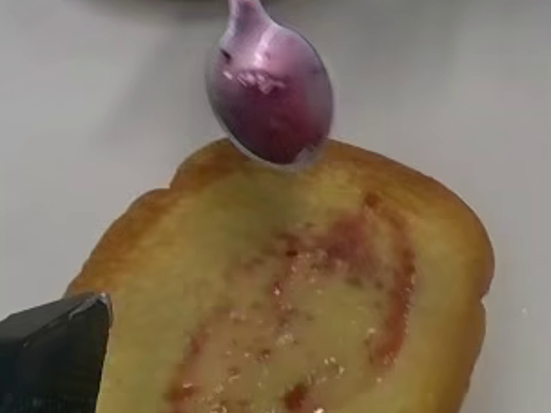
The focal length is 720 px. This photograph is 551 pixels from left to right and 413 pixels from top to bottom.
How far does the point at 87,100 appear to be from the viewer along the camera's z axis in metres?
0.271

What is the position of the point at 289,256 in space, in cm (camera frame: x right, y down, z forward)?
(0.4, 1.4, 19.8)

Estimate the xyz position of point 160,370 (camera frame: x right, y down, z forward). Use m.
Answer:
(-0.028, 0.040, 0.175)

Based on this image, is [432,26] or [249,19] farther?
[432,26]

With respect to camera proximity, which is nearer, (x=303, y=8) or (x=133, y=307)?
(x=133, y=307)

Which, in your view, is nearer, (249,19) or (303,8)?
(249,19)

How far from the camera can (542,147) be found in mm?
247

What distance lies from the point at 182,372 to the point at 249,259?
0.038m

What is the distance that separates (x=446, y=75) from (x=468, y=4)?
47 millimetres

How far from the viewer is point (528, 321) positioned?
0.663 feet

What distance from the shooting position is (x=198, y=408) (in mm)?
169

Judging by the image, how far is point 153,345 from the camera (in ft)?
0.591

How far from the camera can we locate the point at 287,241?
202 millimetres

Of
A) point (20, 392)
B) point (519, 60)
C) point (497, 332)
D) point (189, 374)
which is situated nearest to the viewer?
point (20, 392)

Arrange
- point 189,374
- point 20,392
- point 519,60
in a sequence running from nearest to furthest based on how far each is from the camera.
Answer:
point 20,392 < point 189,374 < point 519,60

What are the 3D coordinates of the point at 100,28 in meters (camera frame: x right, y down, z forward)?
(-0.071, -0.072, 0.300)

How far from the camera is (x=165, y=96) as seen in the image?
270 mm

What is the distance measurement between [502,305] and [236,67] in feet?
0.331

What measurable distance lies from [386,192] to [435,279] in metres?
0.033

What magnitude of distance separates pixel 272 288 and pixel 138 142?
9.0cm

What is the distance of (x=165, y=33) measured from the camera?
0.296m

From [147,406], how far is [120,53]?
0.534 ft

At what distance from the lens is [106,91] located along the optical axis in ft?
0.898
